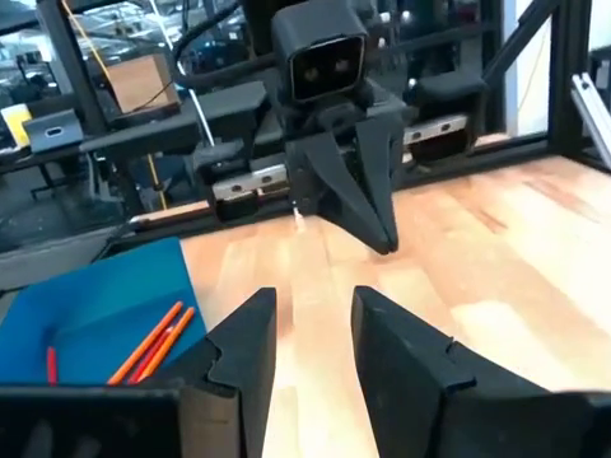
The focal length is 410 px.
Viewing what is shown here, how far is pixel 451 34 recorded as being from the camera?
11.176 feet

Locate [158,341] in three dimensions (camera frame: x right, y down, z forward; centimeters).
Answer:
(-14.8, 11.3, 40.3)

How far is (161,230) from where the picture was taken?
2.213ft

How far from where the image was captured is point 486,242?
0.462 metres

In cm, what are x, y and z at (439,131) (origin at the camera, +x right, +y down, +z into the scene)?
(8.8, -6.4, 27.9)

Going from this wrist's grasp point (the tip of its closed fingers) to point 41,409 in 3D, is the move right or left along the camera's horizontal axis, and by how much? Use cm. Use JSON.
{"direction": "left", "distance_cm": 2.5}

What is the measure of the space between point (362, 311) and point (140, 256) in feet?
1.429

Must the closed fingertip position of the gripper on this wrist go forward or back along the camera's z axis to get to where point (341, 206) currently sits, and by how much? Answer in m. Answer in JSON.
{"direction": "forward", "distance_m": 0.135}

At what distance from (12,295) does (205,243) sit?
8.700 ft

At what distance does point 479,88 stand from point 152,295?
40.9 cm

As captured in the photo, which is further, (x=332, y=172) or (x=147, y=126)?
(x=147, y=126)

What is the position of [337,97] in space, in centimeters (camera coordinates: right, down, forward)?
(2.0, -8.4, 26.6)

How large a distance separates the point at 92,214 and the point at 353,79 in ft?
11.147

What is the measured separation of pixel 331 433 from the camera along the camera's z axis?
0.920ft

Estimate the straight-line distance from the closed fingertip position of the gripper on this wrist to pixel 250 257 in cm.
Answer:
44.5

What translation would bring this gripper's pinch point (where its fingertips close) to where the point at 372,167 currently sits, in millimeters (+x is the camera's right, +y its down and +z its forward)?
(35, -55, 130)

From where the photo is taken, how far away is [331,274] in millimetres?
469

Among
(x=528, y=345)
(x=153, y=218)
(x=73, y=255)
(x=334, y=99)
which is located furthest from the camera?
(x=73, y=255)

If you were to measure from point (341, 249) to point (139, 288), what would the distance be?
25.1cm

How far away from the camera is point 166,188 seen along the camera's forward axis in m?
2.397

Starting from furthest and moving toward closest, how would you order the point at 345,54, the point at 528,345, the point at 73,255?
the point at 73,255, the point at 528,345, the point at 345,54

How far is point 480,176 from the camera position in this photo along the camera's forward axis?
2.086 ft

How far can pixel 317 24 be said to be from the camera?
231 mm

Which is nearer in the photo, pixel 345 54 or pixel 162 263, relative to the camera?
pixel 345 54

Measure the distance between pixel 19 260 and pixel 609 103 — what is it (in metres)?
4.478

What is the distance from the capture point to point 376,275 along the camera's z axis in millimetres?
448

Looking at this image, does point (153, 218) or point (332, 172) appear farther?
point (153, 218)
